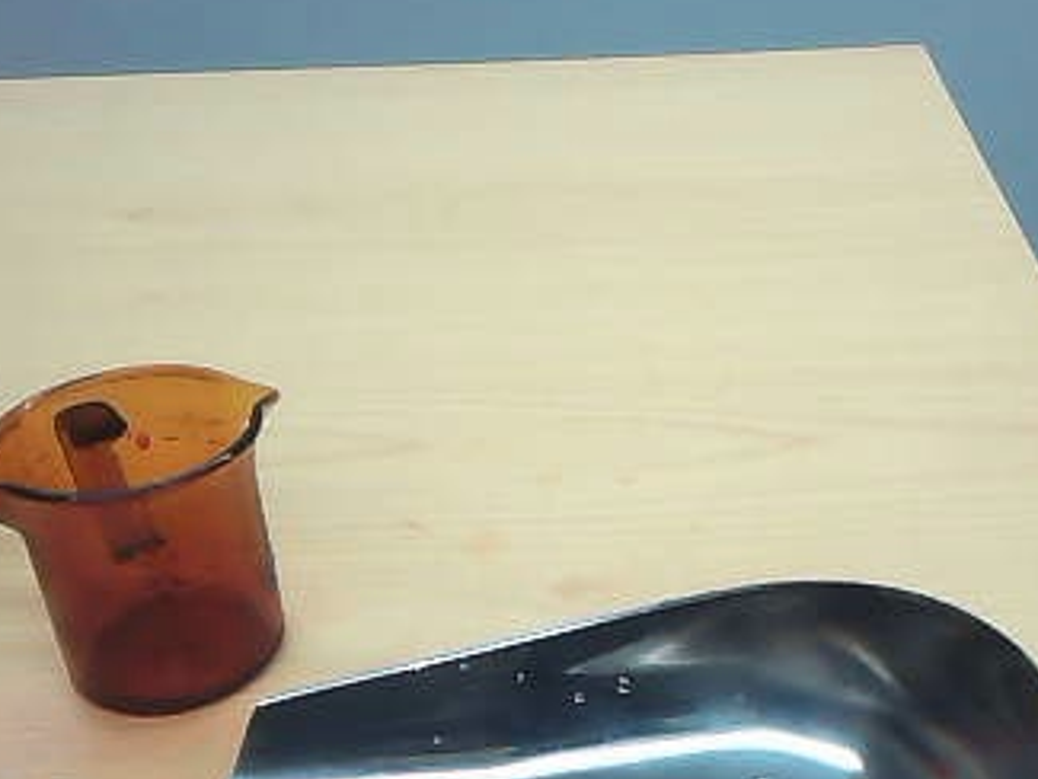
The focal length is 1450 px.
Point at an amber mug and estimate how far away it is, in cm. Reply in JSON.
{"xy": [106, 506], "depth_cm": 29.5}
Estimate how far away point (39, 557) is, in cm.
30.9
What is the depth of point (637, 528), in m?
0.383
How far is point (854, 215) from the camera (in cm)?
55.5
